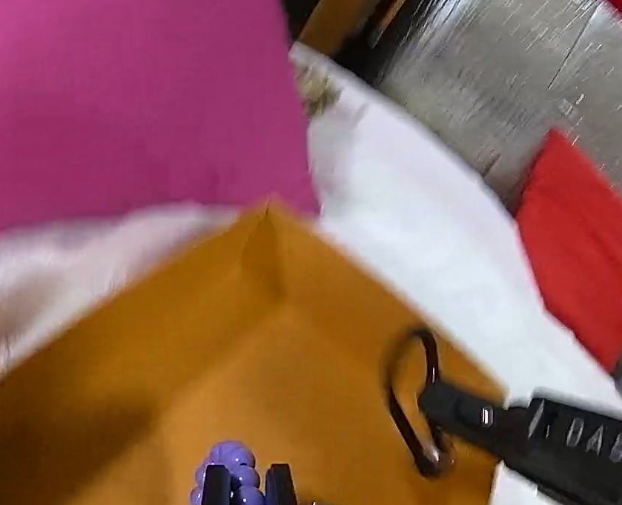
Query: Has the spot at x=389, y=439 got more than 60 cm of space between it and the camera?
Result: No.
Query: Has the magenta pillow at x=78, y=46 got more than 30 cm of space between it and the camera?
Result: No.
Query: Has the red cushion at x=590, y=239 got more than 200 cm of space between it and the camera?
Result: No.
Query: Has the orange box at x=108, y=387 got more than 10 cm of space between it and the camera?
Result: Yes.
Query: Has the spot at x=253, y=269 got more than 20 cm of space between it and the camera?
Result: Yes.
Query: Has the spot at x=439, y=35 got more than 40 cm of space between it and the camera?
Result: Yes.
